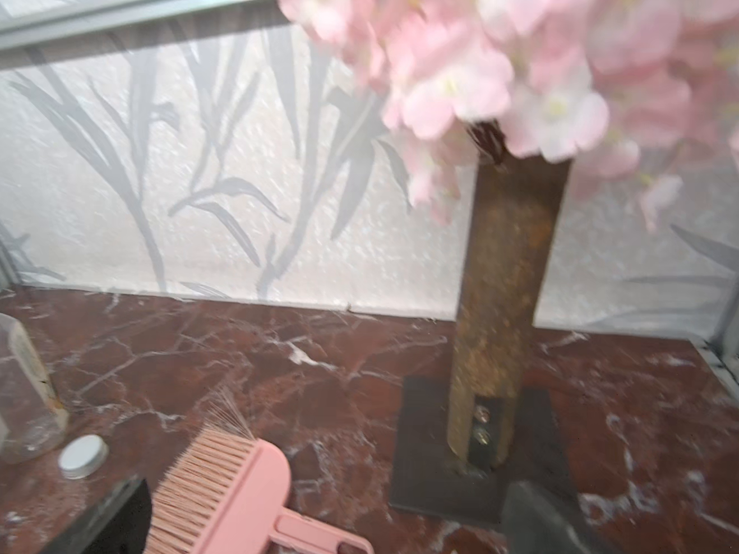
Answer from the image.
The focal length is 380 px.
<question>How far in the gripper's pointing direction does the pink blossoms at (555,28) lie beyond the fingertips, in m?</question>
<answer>0.094 meters</answer>
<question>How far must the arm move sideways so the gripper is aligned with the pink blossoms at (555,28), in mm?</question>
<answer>81 millimeters right</answer>
